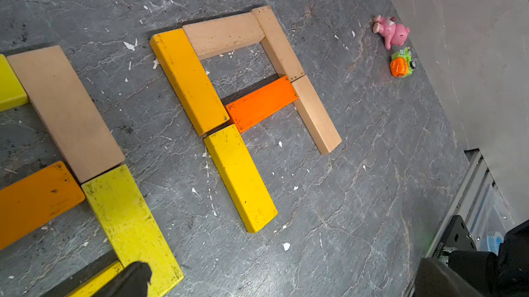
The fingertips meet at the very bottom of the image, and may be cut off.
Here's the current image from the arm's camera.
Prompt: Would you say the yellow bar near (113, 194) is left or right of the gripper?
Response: left

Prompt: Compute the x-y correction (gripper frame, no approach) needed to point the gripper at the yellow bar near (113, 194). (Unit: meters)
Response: left by 0.117m, down by 0.038m

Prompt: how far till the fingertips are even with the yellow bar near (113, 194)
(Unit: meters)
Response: 0.087m

